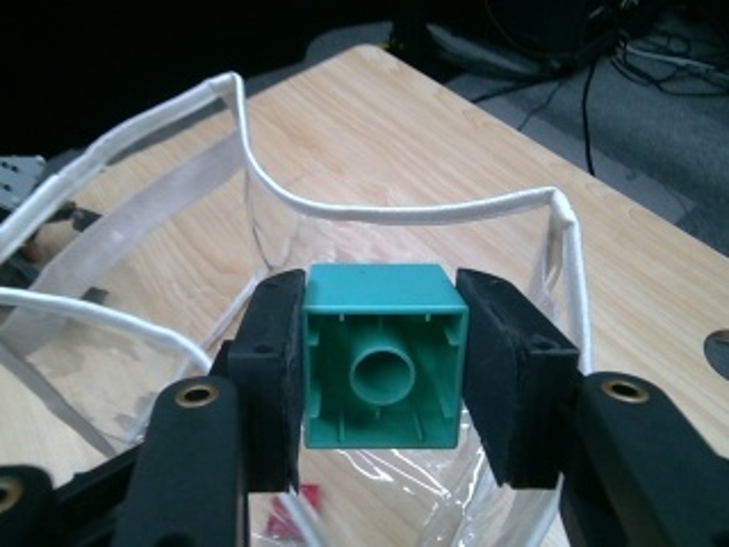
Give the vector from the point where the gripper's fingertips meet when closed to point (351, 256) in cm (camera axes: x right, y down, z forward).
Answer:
(-1.5, -2.4, 34.2)

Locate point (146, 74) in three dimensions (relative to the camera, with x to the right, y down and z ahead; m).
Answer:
(-0.612, -0.561, 1.355)

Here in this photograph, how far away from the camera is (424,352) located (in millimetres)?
106

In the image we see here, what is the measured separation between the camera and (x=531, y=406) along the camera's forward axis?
0.076m

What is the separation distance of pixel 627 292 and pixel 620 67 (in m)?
1.611

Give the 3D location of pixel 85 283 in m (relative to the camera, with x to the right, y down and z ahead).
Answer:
(-0.154, 0.006, 0.263)

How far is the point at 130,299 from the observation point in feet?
1.419

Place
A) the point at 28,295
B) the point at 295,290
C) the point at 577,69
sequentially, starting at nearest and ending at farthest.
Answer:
the point at 295,290 → the point at 28,295 → the point at 577,69

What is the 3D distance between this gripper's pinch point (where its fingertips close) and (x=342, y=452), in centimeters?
27.6

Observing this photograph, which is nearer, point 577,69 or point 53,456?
point 53,456

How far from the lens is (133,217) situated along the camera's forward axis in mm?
286

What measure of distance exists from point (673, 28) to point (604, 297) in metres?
1.919

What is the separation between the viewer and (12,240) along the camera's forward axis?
21.1 cm

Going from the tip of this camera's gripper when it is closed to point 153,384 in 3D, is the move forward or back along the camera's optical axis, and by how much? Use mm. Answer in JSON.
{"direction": "forward", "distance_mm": 273}

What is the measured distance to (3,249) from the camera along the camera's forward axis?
0.207 m

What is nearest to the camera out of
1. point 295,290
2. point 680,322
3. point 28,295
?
point 295,290

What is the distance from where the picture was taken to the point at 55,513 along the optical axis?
5.5 cm

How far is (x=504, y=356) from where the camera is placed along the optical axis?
80mm

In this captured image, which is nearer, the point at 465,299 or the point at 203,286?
the point at 465,299

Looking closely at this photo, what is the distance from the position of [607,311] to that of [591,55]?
5.053 ft

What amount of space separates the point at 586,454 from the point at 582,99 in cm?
178.4

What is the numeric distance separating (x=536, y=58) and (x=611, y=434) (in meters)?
1.859

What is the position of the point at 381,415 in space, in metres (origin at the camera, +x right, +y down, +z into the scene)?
(0.004, 0.031, 0.106)

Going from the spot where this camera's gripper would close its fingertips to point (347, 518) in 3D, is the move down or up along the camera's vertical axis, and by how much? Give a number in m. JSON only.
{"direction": "down", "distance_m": 0.154}

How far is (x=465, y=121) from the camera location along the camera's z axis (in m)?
0.564

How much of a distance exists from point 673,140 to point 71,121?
1719 mm

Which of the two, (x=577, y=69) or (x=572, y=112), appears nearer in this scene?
(x=572, y=112)
